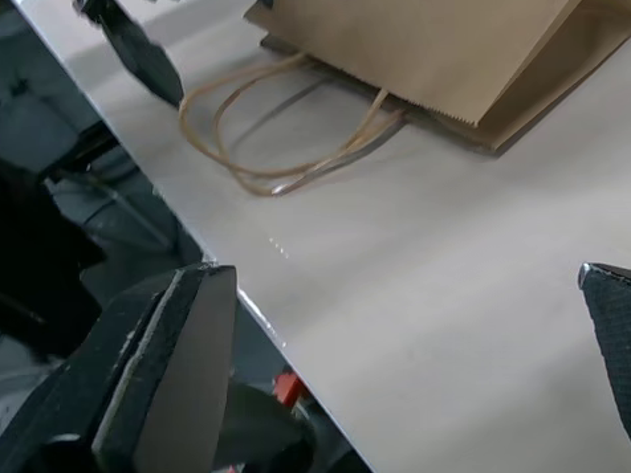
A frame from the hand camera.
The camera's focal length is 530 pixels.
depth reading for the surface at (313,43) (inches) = 11.8
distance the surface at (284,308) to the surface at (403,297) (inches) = 2.1
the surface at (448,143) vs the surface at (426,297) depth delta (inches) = 1.8
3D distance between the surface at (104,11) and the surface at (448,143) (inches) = 8.2
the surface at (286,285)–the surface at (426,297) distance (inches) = 2.5
